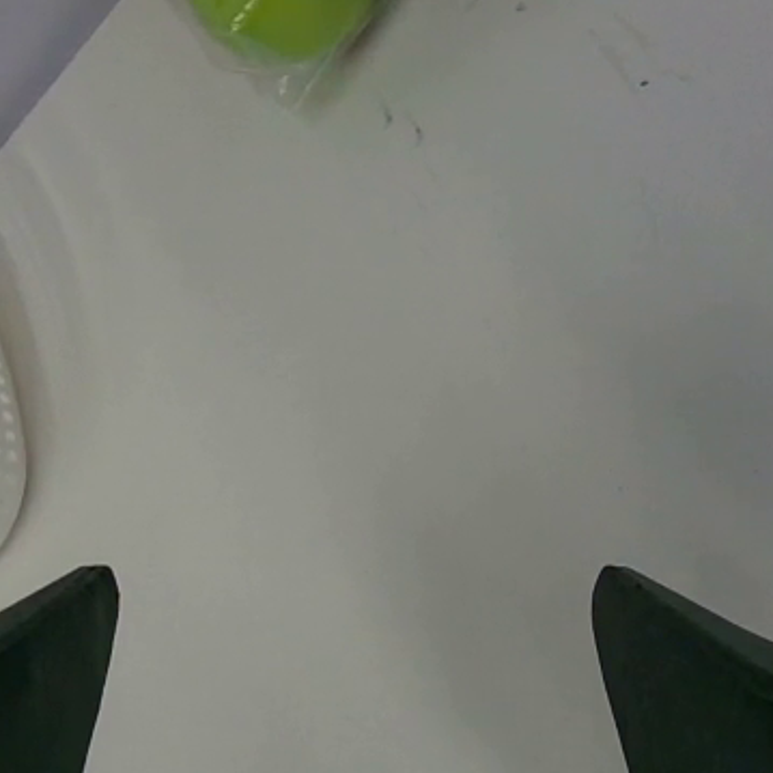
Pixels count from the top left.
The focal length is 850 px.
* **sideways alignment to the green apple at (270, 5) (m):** 0.033 left
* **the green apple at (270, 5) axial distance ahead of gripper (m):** 0.273
